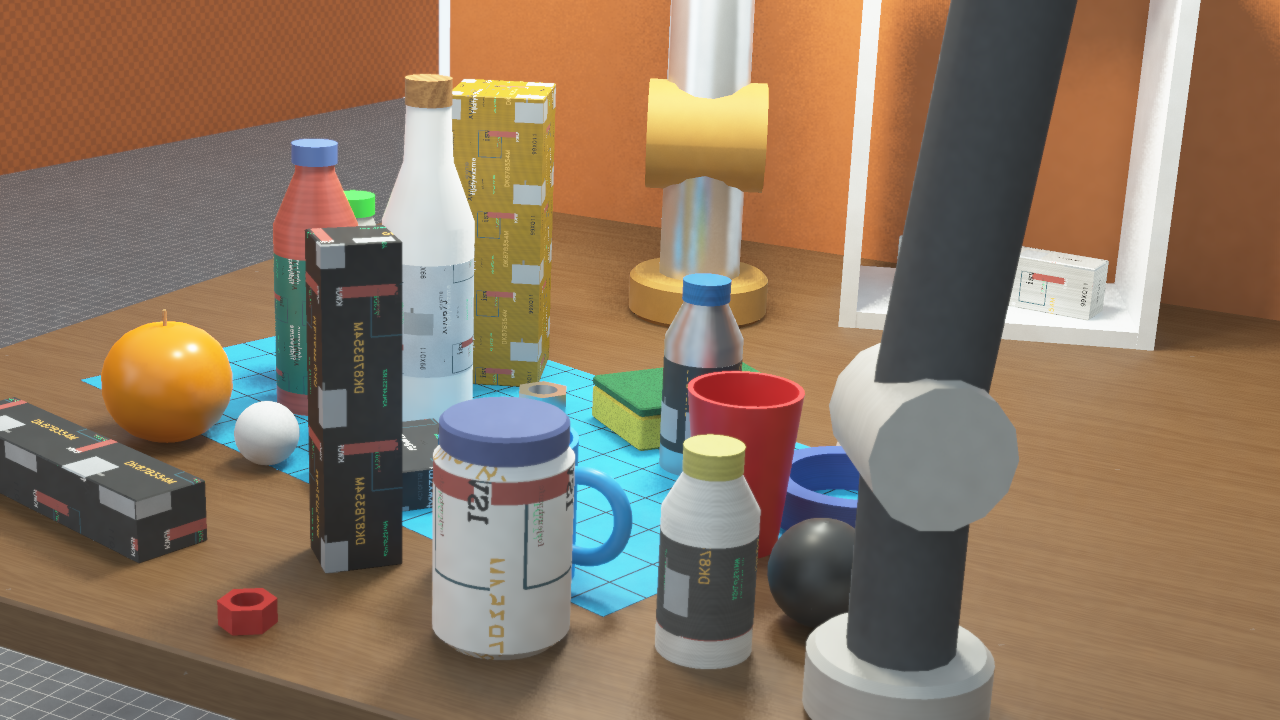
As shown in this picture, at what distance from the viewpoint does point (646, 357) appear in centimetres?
134.4

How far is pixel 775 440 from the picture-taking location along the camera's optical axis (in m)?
0.963

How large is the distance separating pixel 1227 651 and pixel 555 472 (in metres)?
0.361

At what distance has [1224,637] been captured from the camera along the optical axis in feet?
3.014

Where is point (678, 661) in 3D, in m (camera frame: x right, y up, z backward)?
(0.019, -0.148, -0.865)

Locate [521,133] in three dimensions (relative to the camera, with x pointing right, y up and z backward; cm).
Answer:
(-8.1, 15.5, -120.7)

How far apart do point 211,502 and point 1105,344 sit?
0.742 m

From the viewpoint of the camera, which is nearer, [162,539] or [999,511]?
[162,539]

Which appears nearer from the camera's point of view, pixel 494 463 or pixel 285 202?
pixel 494 463

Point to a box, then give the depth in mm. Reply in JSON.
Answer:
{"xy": [508, 221], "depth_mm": 1226}

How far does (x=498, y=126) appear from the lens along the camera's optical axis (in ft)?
3.958

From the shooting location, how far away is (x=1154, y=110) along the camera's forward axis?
4.658 ft

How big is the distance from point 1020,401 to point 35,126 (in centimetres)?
422.1

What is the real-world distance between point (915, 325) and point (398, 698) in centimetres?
29.7

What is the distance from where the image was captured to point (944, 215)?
0.735 m

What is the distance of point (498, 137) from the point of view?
1209 mm

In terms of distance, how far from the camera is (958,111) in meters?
0.725

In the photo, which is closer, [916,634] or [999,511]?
[916,634]
